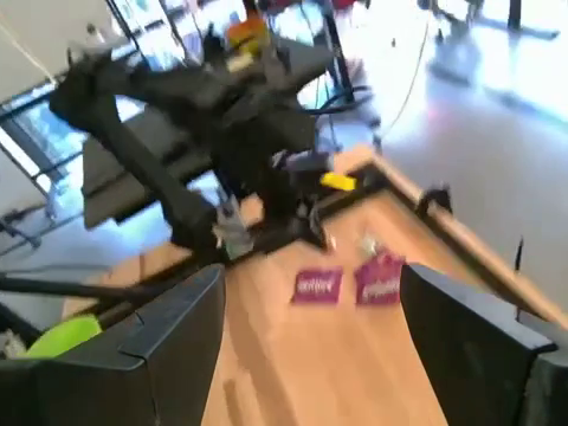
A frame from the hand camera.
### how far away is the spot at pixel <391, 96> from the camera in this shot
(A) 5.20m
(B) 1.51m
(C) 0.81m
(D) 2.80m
(D) 2.80m

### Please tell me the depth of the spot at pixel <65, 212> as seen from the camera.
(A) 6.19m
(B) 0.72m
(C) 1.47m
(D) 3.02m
(D) 3.02m

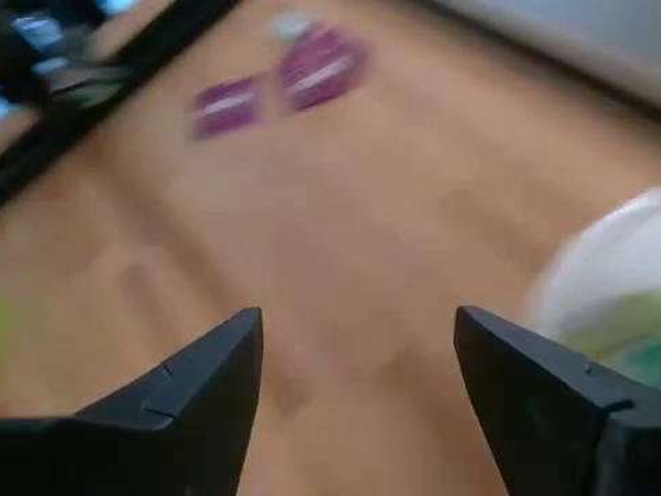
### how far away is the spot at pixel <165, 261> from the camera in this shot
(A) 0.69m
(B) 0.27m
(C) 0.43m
(C) 0.43m

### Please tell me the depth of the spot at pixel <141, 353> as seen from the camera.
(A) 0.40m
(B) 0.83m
(A) 0.40m

